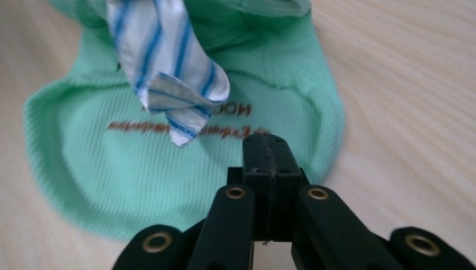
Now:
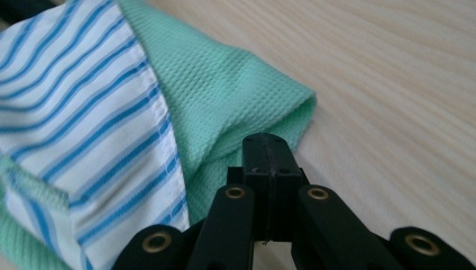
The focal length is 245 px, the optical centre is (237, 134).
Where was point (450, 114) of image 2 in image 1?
[463, 85]
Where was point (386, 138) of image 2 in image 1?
[410, 105]
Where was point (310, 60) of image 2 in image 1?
[341, 43]
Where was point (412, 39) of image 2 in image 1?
[427, 27]
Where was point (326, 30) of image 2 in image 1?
[353, 20]
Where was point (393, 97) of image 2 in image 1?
[414, 72]
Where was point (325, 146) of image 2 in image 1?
[359, 111]
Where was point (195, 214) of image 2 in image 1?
hidden
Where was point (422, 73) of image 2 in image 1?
[437, 54]
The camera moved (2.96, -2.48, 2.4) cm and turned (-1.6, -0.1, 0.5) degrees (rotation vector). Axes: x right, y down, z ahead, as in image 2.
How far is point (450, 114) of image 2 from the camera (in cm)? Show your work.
In image 1: (463, 85)
Lens distortion: small
Corrected for the turn = (463, 85) rotated by (1.6, 0.1, -0.5) degrees = (465, 76)
Disparity in y = 76 - 114 = -38 px
Pixels from centre = 76 - 134 = -58 px
Depth = (focal length × move down - pixels from centre × move ahead) / disparity = (245 × (-2.48) - (-58) × 2.4) / (-38) = (-607.6 - (-139.2)) / (-38) = -468.4 / (-38) = 12.3 cm
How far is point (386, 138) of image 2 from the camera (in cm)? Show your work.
In image 1: (410, 105)
Lens distortion: small
Corrected for the turn = (410, 105) rotated by (1.6, 0.1, -0.5) degrees = (411, 96)
Disparity in y = 96 - 138 = -42 px
Pixels from centre = 96 - 134 = -38 px
Depth = (focal length × move down - pixels from centre × move ahead) / disparity = (245 × (-2.48) - (-38) × 2.4) / (-42) = (-607.6 - (-91.2)) / (-42) = -516.4 / (-42) = 12.3 cm
